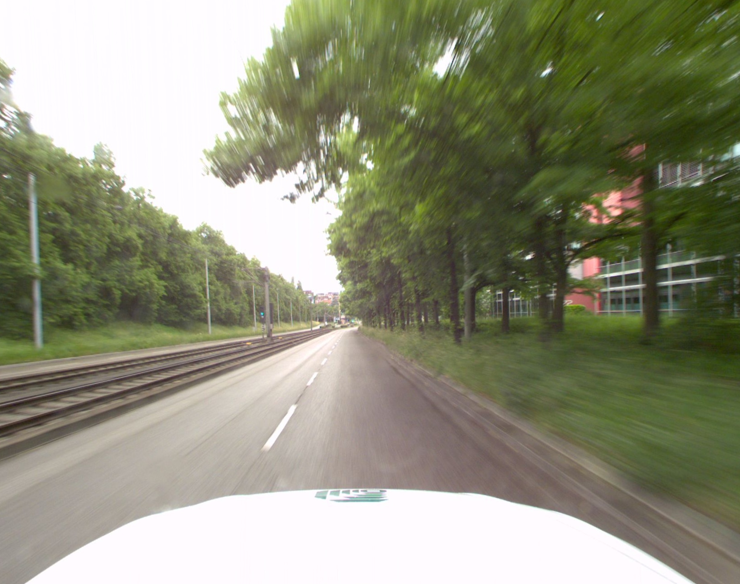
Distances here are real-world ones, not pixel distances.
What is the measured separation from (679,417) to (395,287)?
1227 inches

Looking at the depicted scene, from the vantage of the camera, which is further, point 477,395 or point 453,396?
point 453,396

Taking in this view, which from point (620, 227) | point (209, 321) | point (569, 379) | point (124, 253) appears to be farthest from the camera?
point (209, 321)

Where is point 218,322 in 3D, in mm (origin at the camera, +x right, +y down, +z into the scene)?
(-26214, 5191, 73424)

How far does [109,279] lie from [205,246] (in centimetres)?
3776

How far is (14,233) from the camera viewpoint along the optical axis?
86.1ft

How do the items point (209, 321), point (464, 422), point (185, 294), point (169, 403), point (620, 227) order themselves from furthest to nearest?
point (209, 321) → point (185, 294) → point (620, 227) → point (169, 403) → point (464, 422)

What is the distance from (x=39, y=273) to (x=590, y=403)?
107 ft

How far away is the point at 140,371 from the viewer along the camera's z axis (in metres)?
15.5

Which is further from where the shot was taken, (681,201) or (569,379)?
(681,201)

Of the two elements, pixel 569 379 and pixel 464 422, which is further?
pixel 464 422

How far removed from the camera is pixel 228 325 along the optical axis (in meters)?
75.6

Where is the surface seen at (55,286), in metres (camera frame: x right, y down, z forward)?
(-23.88, -0.40, 32.00)

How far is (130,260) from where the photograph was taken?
133ft

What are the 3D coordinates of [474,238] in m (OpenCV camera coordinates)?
(1.88, -0.94, 8.29)

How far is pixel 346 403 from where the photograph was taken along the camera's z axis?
837cm

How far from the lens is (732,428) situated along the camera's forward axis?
4009 millimetres

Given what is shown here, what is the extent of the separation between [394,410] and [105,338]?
34.4 metres

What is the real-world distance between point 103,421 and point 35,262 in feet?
83.7

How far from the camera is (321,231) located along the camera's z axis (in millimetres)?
21960

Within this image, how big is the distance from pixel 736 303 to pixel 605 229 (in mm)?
10036

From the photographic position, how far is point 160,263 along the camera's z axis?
55204 mm

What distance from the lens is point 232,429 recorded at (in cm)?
643
